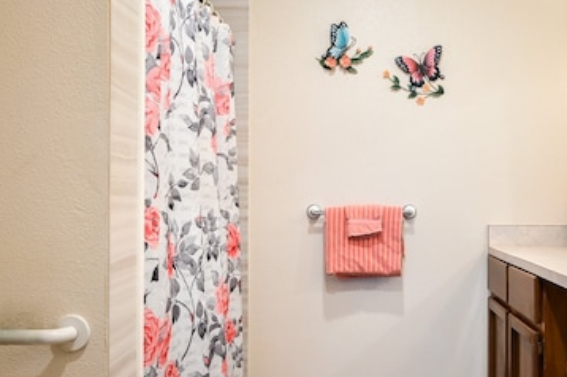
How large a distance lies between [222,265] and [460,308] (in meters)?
1.12

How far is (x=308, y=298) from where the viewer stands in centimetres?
256

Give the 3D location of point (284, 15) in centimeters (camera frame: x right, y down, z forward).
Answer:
(1, -81, 262)

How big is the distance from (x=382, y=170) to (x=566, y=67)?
38.6 inches

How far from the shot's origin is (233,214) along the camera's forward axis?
2359 mm

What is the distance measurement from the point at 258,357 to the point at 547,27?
2.04m

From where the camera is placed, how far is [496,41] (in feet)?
8.05

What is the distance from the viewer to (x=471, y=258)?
8.02 feet

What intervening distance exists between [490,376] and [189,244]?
1485 millimetres

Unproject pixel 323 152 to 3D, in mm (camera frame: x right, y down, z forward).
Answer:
(195, -166, 2566)

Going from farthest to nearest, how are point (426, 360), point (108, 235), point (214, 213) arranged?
point (426, 360), point (214, 213), point (108, 235)

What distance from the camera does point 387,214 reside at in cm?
243

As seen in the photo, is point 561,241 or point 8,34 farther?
point 561,241

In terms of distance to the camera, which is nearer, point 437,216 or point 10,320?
point 10,320

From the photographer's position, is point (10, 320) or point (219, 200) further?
point (219, 200)

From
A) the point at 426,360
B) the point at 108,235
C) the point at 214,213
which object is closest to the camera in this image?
the point at 108,235

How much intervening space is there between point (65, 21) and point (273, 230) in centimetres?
172

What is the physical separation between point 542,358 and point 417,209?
101 cm

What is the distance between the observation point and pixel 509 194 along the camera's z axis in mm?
2428

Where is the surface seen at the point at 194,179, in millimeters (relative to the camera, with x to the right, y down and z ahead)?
(-284, -27, 1856)

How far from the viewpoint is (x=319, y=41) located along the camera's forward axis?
2.58 m

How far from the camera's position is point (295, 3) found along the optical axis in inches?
103

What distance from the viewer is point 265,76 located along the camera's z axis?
2623 millimetres
